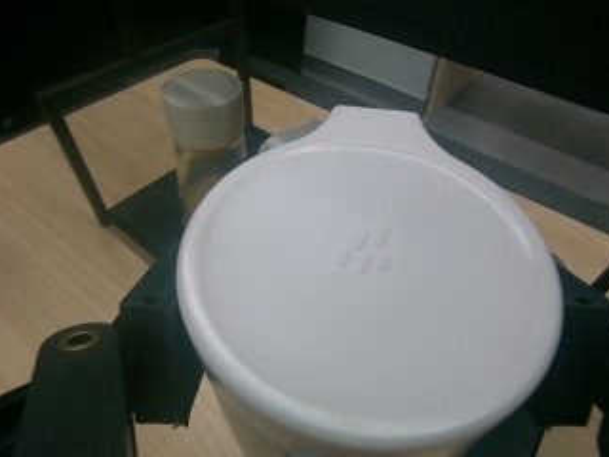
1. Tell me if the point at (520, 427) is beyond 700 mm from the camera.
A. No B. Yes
A.
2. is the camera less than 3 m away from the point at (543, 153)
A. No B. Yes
B.
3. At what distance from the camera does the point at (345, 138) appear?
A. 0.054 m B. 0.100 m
B.
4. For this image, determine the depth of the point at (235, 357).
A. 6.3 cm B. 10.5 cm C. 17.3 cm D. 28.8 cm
A.
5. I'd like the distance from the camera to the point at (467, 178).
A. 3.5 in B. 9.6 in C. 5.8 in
A.
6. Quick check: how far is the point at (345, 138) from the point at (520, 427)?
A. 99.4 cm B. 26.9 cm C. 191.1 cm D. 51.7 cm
B.
